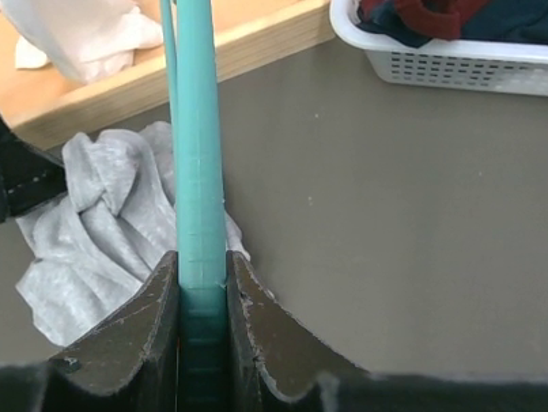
I want the one farther from the camera, the point at (x=269, y=219) or the point at (x=193, y=67).
The point at (x=269, y=219).
What distance is the point at (x=246, y=80) from the camera at in inches?
21 in.
For this photo, is the point at (x=136, y=86) or the point at (x=254, y=381) closer to the camera?
The point at (x=254, y=381).
The point at (x=135, y=16) is how far from the camera in inches?
21 in.
